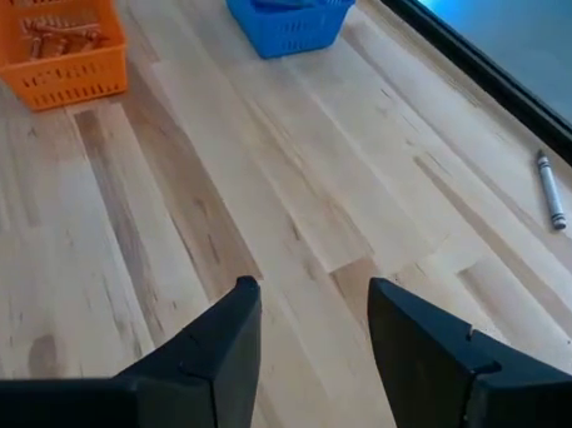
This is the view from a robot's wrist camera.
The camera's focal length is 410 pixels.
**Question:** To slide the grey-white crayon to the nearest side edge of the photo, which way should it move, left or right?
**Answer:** right

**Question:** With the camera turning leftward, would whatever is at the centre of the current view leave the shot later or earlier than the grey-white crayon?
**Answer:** later

